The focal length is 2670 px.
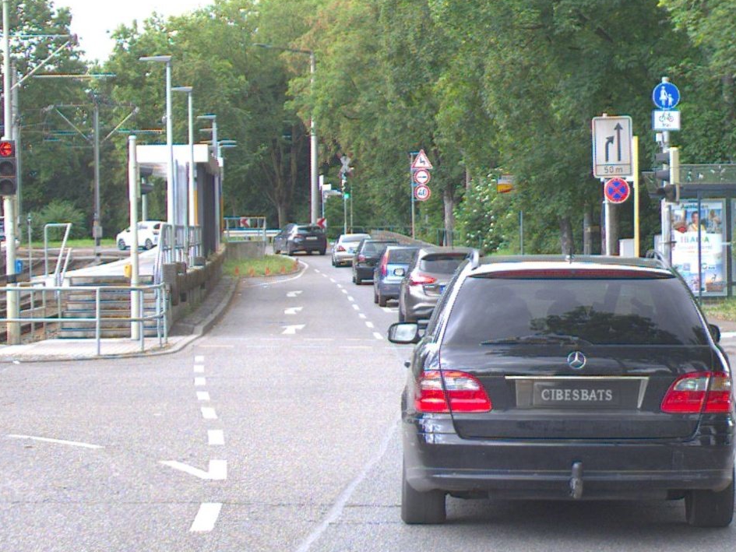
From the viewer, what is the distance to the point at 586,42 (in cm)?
6146

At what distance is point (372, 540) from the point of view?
13.9m

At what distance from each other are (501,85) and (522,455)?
2258 inches

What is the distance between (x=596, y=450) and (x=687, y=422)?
0.46 meters

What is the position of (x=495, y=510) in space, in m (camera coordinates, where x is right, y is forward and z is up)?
(0.67, 13.98, -1.22)

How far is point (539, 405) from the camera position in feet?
42.6

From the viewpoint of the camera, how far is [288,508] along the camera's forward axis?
1554cm

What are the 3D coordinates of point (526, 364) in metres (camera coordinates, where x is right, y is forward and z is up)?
(0.78, 13.14, -0.44)

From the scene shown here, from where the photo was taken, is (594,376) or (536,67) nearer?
(594,376)

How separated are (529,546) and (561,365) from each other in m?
1.22

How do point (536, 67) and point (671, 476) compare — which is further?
point (536, 67)

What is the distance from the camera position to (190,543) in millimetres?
13693

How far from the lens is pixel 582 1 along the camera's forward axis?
198 ft

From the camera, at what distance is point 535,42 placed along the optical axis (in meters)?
59.8

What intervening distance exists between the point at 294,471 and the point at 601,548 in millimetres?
4815

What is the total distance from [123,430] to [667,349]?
9381 millimetres

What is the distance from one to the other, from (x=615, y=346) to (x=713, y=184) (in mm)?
38292

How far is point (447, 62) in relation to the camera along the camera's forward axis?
223 feet

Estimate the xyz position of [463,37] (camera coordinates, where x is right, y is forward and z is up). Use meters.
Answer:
(2.40, 67.20, 5.97)

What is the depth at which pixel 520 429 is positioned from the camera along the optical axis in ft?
42.6
